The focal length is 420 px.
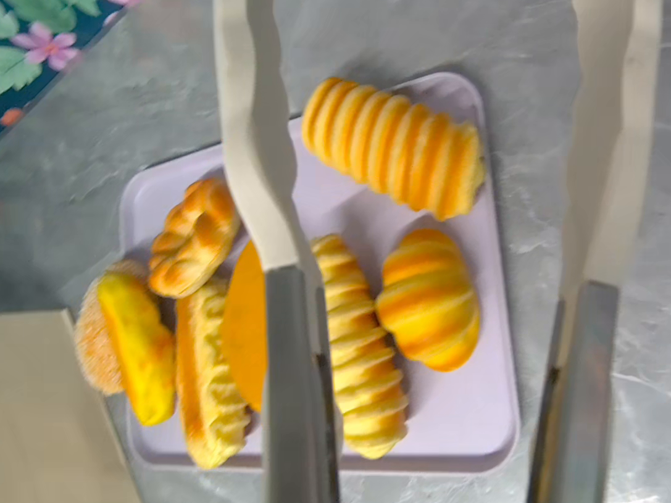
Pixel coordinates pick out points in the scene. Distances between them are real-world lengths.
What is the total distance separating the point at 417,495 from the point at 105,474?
0.317m

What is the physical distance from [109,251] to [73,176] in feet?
0.357

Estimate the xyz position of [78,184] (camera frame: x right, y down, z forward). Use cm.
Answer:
(-28.3, -7.0, 55.7)

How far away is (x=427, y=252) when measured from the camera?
0.885 feet

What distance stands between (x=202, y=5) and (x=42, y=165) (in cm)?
28.7

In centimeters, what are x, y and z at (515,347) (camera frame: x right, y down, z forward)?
(12.4, 6.2, 26.4)

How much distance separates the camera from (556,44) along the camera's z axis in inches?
10.53

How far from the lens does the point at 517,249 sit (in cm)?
27.0

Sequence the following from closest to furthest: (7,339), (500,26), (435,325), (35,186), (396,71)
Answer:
(435,325) → (500,26) → (396,71) → (7,339) → (35,186)

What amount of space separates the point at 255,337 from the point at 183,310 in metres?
0.095

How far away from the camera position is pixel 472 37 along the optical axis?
0.993 feet

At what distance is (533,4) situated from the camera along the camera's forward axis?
0.279 metres

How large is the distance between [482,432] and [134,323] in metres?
0.283

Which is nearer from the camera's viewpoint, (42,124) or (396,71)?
(396,71)

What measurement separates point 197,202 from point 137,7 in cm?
26.4

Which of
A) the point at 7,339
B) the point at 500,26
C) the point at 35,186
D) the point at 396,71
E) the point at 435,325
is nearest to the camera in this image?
the point at 435,325

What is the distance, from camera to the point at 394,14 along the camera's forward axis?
0.342 meters

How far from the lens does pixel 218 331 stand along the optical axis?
14.25 inches

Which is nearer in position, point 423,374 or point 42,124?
point 423,374

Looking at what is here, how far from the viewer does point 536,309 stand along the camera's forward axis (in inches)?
10.19

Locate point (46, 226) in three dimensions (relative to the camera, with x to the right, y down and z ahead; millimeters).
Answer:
(-331, -26, 585)

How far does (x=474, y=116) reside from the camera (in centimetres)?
29.5

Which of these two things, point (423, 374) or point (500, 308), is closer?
point (500, 308)
